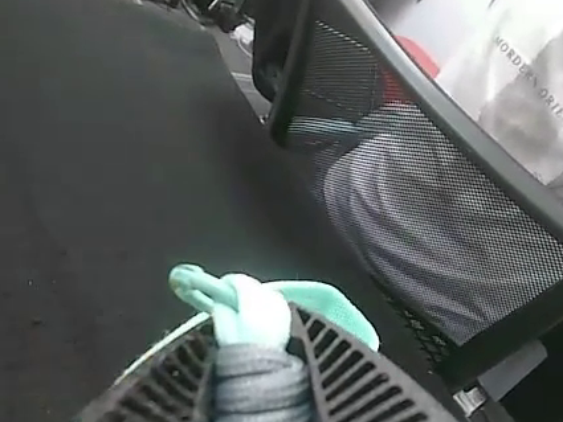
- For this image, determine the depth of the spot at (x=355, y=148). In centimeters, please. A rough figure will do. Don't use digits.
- Seventy-two centimetres.
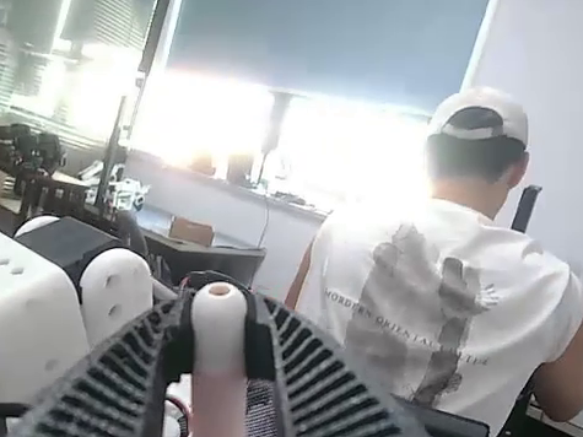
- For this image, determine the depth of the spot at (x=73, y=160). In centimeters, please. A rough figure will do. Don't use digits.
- Three hundred eighteen centimetres.
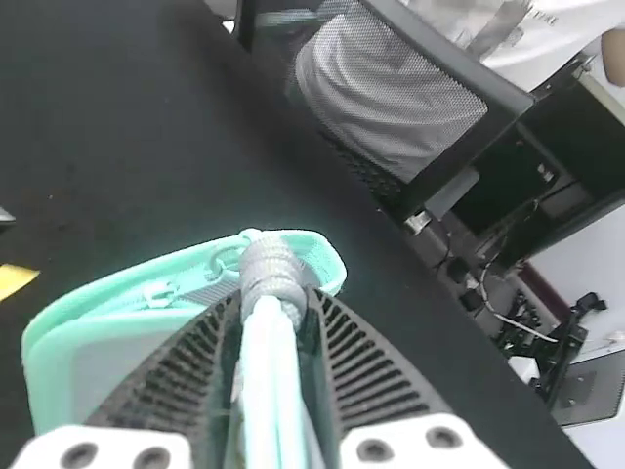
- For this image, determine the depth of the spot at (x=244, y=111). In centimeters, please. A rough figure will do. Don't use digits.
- Fifty-three centimetres.
